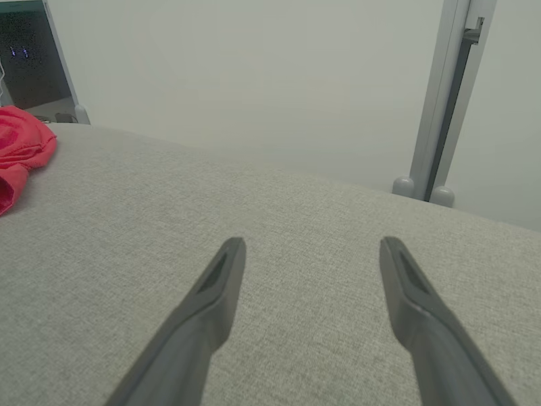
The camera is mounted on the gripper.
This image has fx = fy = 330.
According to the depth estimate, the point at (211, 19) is 664 millimetres from the camera.
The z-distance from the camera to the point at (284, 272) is 196 millimetres.
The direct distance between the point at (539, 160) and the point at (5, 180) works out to 631 millimetres.
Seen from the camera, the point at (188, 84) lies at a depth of 775 millimetres.
